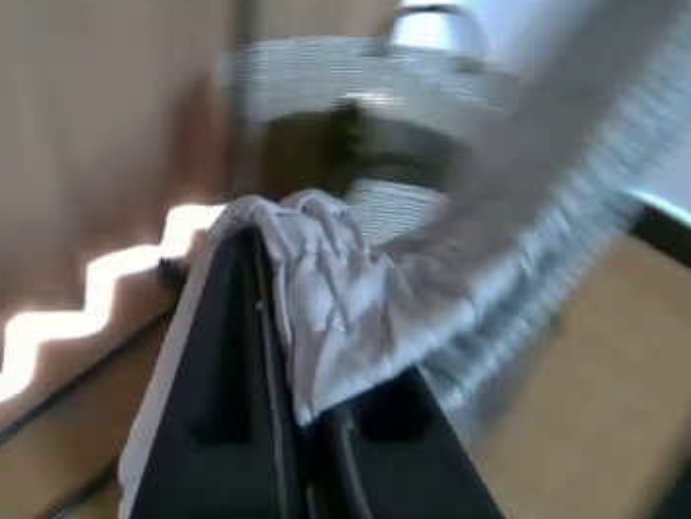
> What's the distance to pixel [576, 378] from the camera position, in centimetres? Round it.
125
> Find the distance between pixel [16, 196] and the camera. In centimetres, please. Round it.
80
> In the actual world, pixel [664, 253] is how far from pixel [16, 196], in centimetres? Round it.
131
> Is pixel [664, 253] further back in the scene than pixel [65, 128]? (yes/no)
Yes.
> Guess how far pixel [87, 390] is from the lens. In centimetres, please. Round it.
101
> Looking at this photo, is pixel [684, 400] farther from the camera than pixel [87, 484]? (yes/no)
Yes.
